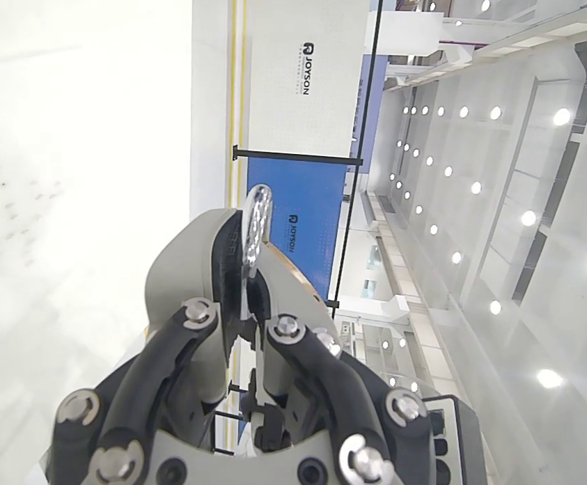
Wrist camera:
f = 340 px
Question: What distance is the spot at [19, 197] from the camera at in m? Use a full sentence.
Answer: The estimated depth of the spot at [19, 197] from the camera is 0.24 m.

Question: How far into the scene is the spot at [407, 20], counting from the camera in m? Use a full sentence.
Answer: The spot at [407, 20] is at a depth of 9.80 m.

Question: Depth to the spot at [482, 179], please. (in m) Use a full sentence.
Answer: From the viewpoint of this photo, the spot at [482, 179] is 10.40 m away.

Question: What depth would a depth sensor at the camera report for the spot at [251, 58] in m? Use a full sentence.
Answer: From the viewpoint of this photo, the spot at [251, 58] is 2.78 m away.

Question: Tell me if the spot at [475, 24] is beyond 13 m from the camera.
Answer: no

